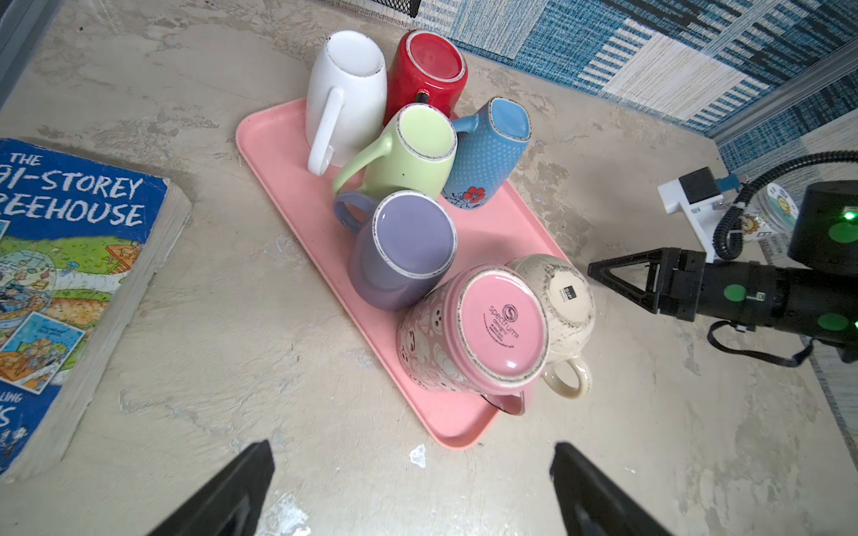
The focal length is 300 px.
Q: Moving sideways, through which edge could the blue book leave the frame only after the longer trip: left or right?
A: Right
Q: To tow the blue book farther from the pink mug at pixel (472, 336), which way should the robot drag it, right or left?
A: Left
